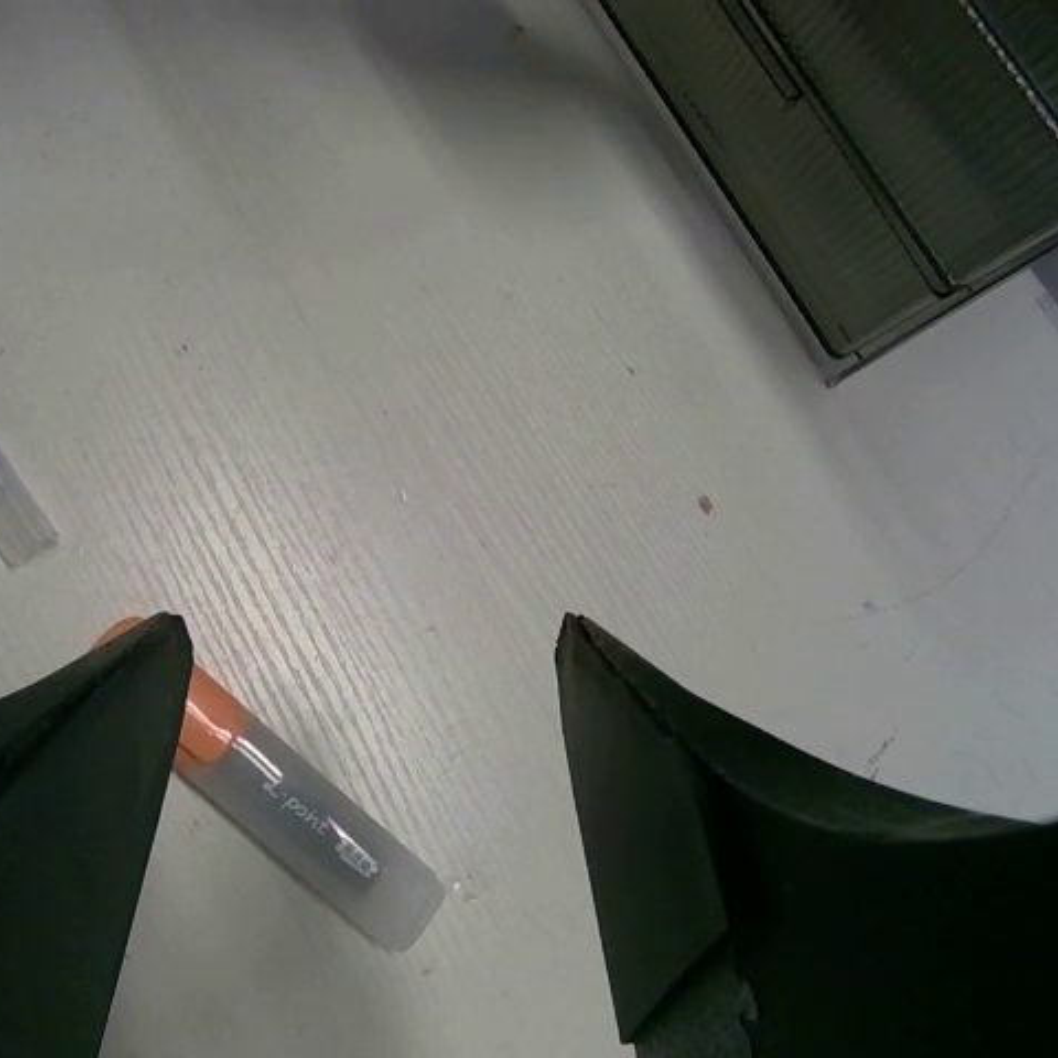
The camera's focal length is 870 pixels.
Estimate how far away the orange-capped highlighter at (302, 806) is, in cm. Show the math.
Actual span ≈ 2.5 cm
Opposite edges: (264, 850), (327, 779)
Span in pixels = √((327 − 264)² + (850 − 779)²) = 95 px
Distance = focal length × actual span / span in pixels = 870 × 2.5 / 95 = 22.9 cm
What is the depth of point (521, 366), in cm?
30.4
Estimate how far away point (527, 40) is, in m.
0.347
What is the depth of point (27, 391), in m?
0.256
